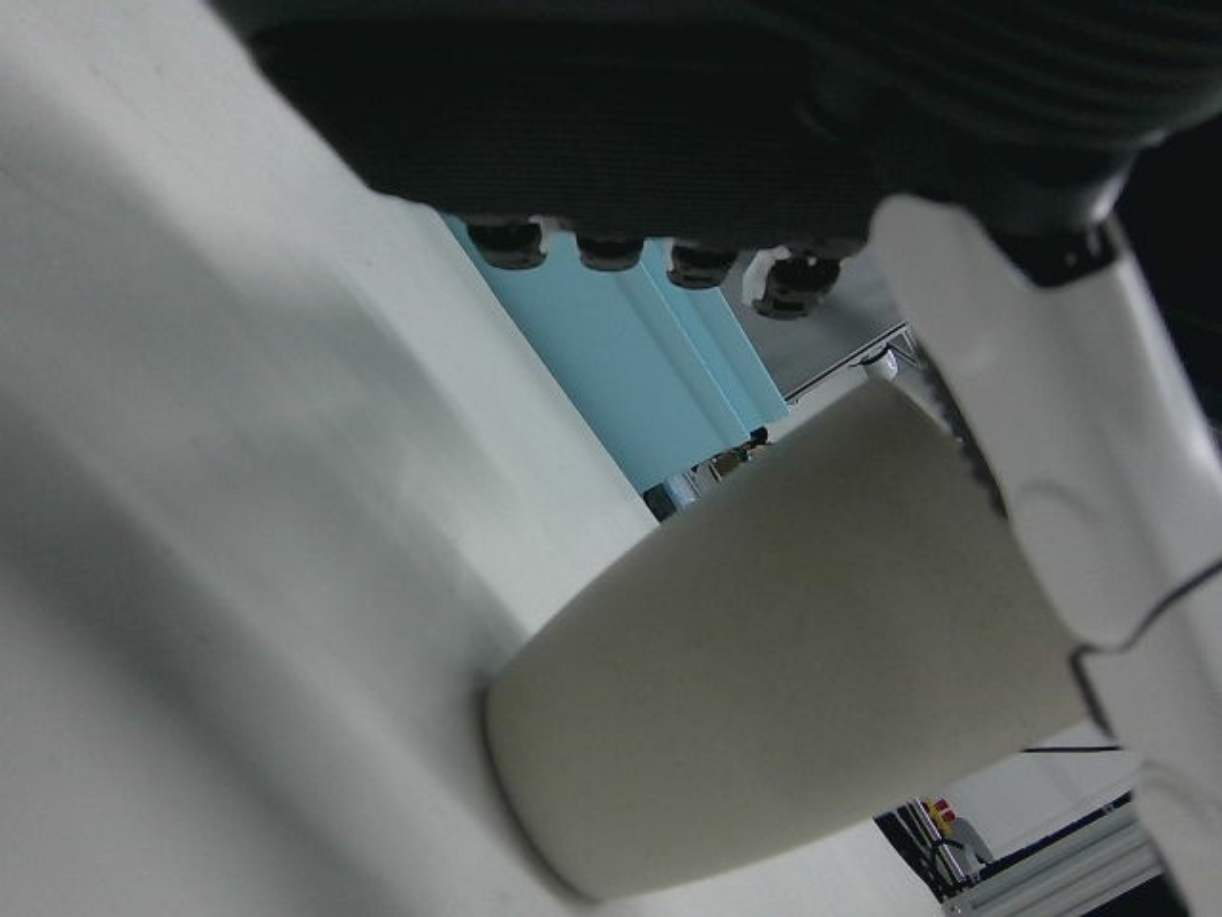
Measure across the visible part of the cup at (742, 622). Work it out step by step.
Actual size ≈ 6.4 cm
Edge pixels: (686, 508), (841, 825)
Size in the image = √((841 - 686)² + (825 - 508)²) = 353 px
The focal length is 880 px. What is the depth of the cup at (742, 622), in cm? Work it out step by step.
Depth = focal length · actual size / size in the image = 880 · 6.4 / 353 = 16.0 cm
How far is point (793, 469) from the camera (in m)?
0.163
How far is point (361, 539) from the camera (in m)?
0.183
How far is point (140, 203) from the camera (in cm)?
18.1
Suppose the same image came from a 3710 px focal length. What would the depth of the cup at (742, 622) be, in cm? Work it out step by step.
Depth = focal length · actual size / size in the image = 3710 · 6.4 / 353 = 67.3 cm
